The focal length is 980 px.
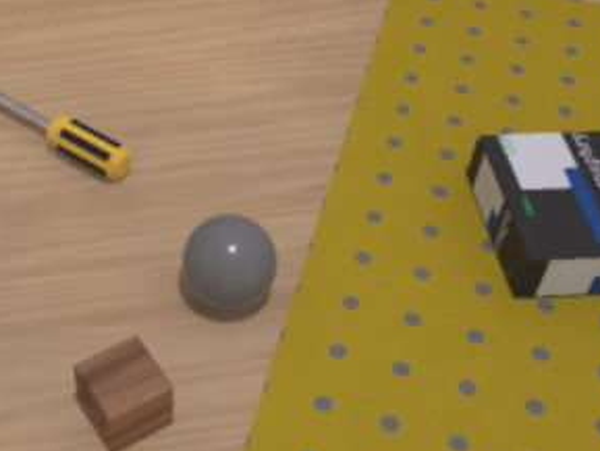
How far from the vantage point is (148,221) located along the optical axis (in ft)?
1.573

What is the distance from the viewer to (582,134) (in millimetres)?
509

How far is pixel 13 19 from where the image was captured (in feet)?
1.886

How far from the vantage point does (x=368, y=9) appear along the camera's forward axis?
0.614m
